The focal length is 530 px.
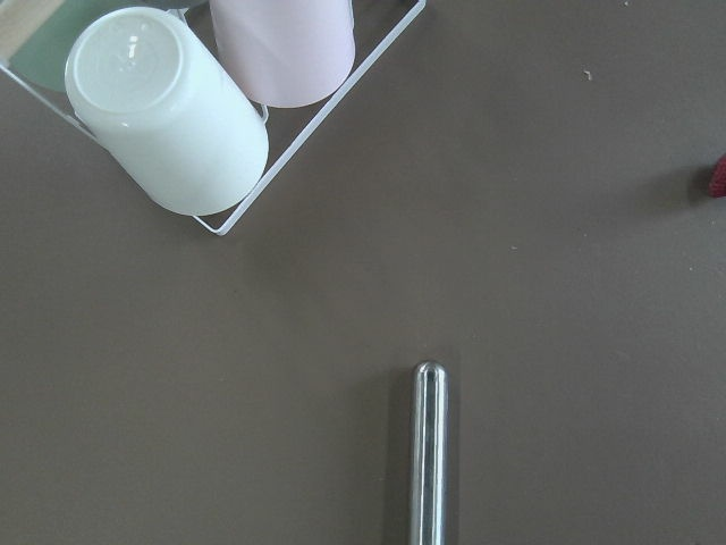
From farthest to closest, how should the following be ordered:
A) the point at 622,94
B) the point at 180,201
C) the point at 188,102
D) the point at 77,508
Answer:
the point at 622,94 > the point at 77,508 > the point at 180,201 > the point at 188,102

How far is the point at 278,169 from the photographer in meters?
0.369

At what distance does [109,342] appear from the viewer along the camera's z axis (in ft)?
1.177

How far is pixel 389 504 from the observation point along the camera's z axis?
35.3cm

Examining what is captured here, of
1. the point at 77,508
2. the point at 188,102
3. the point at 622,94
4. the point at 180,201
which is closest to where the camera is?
the point at 188,102

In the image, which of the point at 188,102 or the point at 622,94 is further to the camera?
the point at 622,94

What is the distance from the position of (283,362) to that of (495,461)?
0.519 ft

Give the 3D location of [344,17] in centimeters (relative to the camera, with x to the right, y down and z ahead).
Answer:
(-1.0, -12.8, 26.1)

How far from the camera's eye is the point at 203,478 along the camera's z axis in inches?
13.87

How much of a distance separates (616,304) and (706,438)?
4.29 inches

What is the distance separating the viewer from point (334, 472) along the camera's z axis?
1.161 feet

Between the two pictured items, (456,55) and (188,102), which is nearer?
(188,102)

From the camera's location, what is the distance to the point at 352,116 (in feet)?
1.231

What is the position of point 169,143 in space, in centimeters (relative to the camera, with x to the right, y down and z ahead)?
(-8.2, -5.5, 22.2)

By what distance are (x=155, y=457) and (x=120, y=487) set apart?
30mm

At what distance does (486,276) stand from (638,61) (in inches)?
7.63

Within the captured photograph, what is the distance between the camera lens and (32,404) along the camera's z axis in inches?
13.95

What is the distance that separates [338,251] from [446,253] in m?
0.075

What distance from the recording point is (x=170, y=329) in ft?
1.182

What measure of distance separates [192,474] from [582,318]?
286 mm

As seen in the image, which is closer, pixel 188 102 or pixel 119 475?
pixel 188 102

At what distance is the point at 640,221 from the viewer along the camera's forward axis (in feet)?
1.221

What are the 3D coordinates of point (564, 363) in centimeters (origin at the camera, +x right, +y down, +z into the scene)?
(13.8, 6.1, 36.3)
